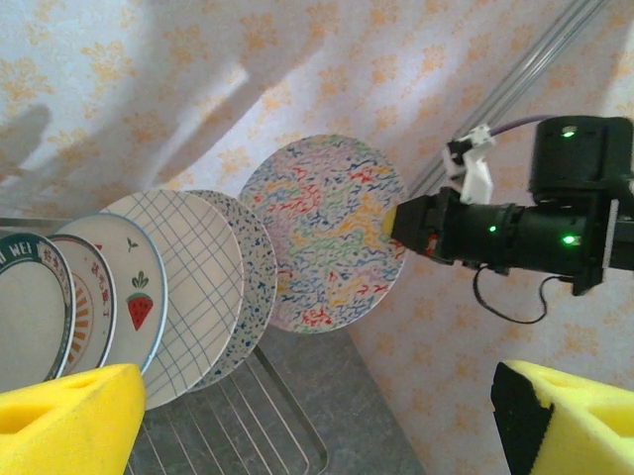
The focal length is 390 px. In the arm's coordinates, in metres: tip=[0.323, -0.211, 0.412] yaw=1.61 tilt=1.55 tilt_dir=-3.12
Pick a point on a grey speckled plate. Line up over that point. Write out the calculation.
Grey speckled plate: at (255, 272)
Where the gripper would land: below the picture
Error right in the picture ~ 0.044 m
Error up in the picture ~ 0.326 m
Picture right, in the arm's axes = (cos(yaw), sin(yaw)) = (cos(1.61), sin(1.61)) = (-0.039, 0.999)
Picture up, in the arm's axes = (-sin(yaw), cos(yaw)) = (-0.999, -0.039)
Move = error right * picture right + error up * picture up = 0.044 * (-0.039, 0.999) + 0.326 * (-0.999, -0.039) = (-0.327, 0.031) m
Target = tip + move = (0.323, -0.211) + (-0.327, 0.031) = (-0.004, -0.180) m
Distance to move = sqrt((-0.327)**2 + 0.031**2) = 0.328 m
Already lined up (within 0.02 m)? 0.328 >= 0.02, so no
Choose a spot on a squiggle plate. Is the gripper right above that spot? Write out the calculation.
Squiggle plate: at (327, 233)
Where the gripper would land: below the picture
Error right in the picture ~ 0.092 m
Error up in the picture ~ 0.361 m
Picture right, in the arm's axes = (cos(yaw), sin(yaw)) = (cos(1.61), sin(1.61)) = (-0.039, 0.999)
Picture up, in the arm's axes = (-sin(yaw), cos(yaw)) = (-0.999, -0.039)
Move = error right * picture right + error up * picture up = 0.092 * (-0.039, 0.999) + 0.361 * (-0.999, -0.039) = (-0.364, 0.078) m
Target = tip + move = (0.323, -0.211) + (-0.364, 0.078) = (-0.041, -0.133) m
Distance to move = sqrt((-0.364)**2 + 0.078**2) = 0.372 m
Lined up (within 0.02 m)? 0.372 >= 0.02, so no
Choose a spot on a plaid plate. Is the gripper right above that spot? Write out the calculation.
Plaid plate: at (193, 287)
Where the gripper would land: below the picture
Error right in the picture ~ -0.008 m
Error up in the picture ~ 0.289 m
Picture right, in the arm's axes = (cos(yaw), sin(yaw)) = (cos(1.61), sin(1.61)) = (-0.039, 0.999)
Picture up, in the arm's axes = (-sin(yaw), cos(yaw)) = (-0.999, -0.039)
Move = error right * picture right + error up * picture up = -0.008 * (-0.039, 0.999) + 0.289 * (-0.999, -0.039) = (-0.288, -0.019) m
Target = tip + move = (0.323, -0.211) + (-0.288, -0.019) = (0.035, -0.230) m
Distance to move = sqrt((-0.288)**2 + (-0.019)**2) = 0.289 m
Lined up (within 0.02 m)? 0.289 >= 0.02, so no
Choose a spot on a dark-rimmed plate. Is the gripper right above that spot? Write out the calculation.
Dark-rimmed plate: at (25, 308)
Where the gripper would land: below the picture
Error right in the picture ~ -0.131 m
Error up in the picture ~ 0.217 m
Picture right, in the arm's axes = (cos(yaw), sin(yaw)) = (cos(1.61), sin(1.61)) = (-0.039, 0.999)
Picture up, in the arm's axes = (-sin(yaw), cos(yaw)) = (-0.999, -0.039)
Move = error right * picture right + error up * picture up = -0.131 * (-0.039, 0.999) + 0.217 * (-0.999, -0.039) = (-0.212, -0.139) m
Target = tip + move = (0.323, -0.211) + (-0.212, -0.139) = (0.111, -0.350) m
Distance to move = sqrt((-0.212)**2 + (-0.139)**2) = 0.254 m
Lined up (within 0.02 m)? 0.254 >= 0.02, so no
